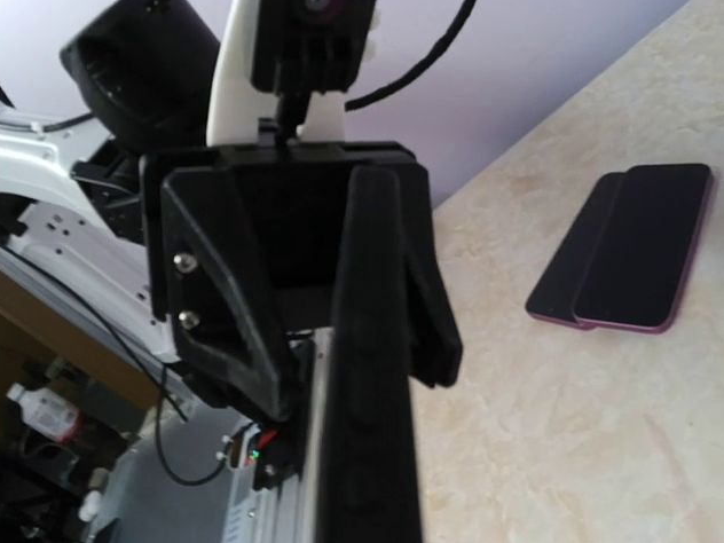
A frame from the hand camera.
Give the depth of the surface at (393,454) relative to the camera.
65 millimeters
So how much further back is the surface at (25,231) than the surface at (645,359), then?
117 millimeters
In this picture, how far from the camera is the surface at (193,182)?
169 millimeters
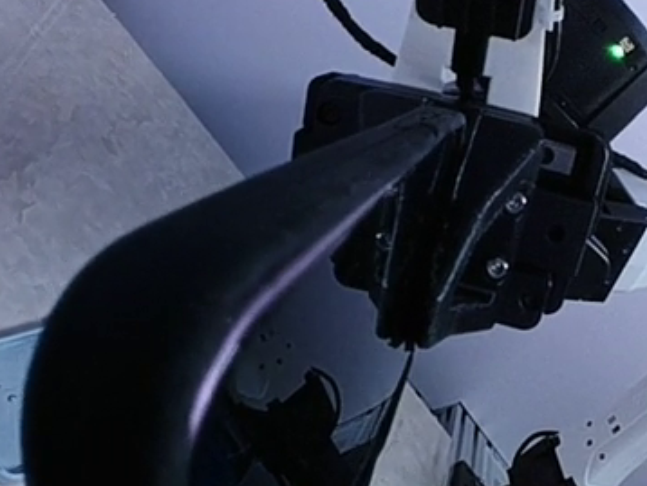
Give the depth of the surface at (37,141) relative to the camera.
453 millimeters
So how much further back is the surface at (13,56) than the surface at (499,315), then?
288 millimeters
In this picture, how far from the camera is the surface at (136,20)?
762 millimeters
